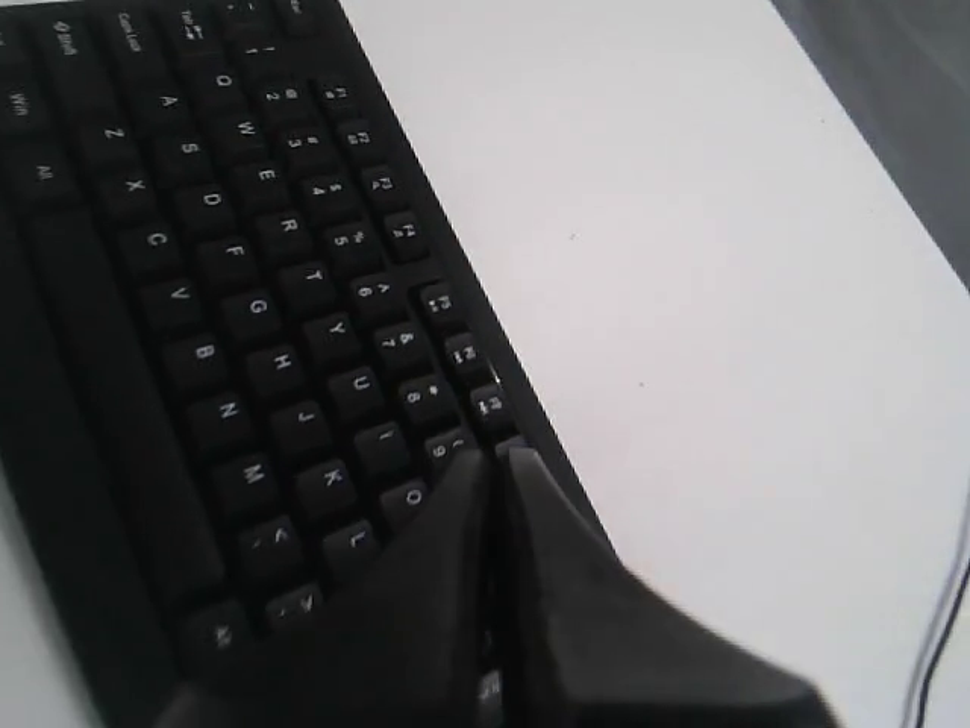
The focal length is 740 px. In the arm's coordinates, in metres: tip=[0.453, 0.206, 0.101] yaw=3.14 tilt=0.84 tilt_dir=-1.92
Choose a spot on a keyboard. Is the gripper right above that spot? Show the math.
Keyboard: at (253, 349)
Spot straight below the gripper: (337, 597)
Offset right in the picture: about -0.034 m
Offset up in the picture: about 0.065 m
Picture right, in the arm's axes = (cos(yaw), sin(yaw)) = (cos(3.14), sin(3.14)) = (-1.000, 0.002)
Picture up, in the arm's axes = (-sin(yaw), cos(yaw)) = (-0.002, -1.000)
Move = offset right * picture right + offset up * picture up = -0.034 * (-1.000, 0.002) + 0.065 * (-0.002, -1.000) = (0.034, -0.065) m
Target = tip + move = (0.453, 0.206) + (0.034, -0.065) = (0.487, 0.141) m
Distance to move = sqrt(0.034^2 + (-0.065)^2) = 0.073 m
Lined up (within 0.02 m)? 0.073 >= 0.02, so no
